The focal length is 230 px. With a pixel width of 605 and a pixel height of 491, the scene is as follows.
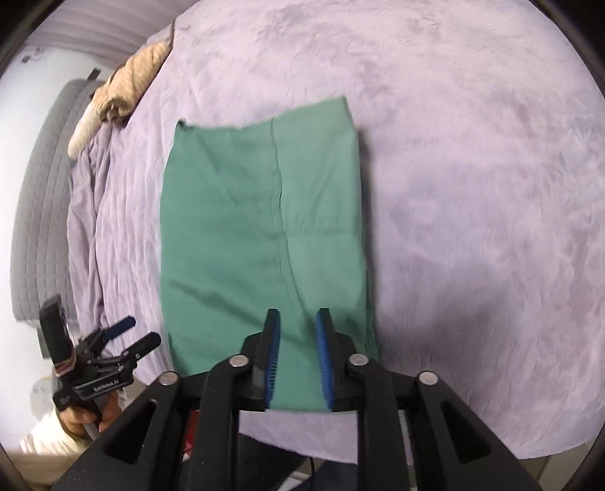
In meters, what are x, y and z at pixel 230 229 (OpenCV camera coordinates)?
(-0.055, -0.025, 0.201)

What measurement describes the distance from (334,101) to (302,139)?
42 mm

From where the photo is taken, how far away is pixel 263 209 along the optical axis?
0.622 feet

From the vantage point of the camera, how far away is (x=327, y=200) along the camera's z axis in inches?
6.17

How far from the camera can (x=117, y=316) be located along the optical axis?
44.5 cm

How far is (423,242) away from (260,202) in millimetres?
133

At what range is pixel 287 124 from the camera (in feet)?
0.560

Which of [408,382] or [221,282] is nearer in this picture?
[408,382]

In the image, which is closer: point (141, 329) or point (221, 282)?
point (221, 282)

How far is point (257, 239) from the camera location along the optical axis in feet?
0.625

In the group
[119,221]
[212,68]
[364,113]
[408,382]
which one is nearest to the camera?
[408,382]

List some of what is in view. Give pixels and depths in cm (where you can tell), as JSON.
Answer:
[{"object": "garment", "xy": [264, 226], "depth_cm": 18.9}, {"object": "grey quilted headboard", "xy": [41, 208]}]

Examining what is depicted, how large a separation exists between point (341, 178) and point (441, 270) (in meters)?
0.097

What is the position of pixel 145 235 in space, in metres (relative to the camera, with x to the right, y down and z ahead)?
(-0.264, -0.040, 0.356)

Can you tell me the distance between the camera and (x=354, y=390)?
0.066m

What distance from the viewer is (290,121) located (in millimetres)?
170

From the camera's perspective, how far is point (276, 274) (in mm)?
183

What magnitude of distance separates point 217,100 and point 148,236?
252 mm
